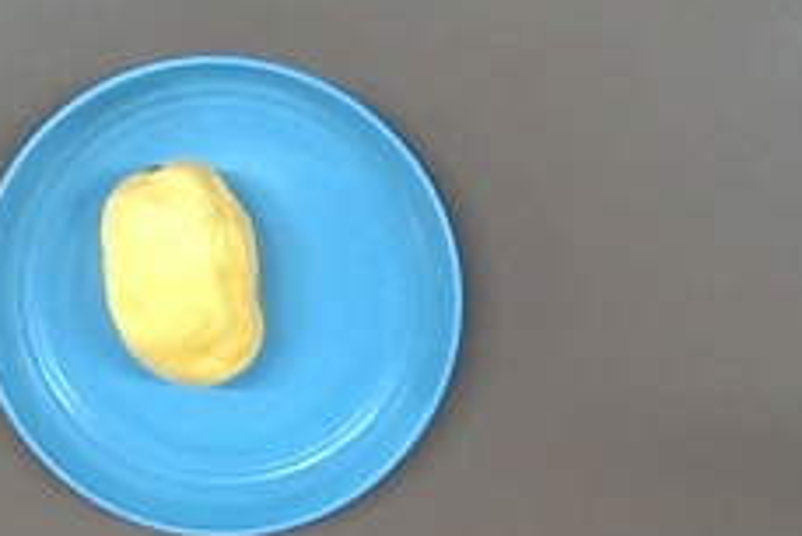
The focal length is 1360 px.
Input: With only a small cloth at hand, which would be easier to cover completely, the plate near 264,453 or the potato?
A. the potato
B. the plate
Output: A.
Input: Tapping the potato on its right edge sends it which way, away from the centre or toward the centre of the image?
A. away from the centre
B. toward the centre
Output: A.
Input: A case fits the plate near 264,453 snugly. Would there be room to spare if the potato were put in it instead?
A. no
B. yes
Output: B.
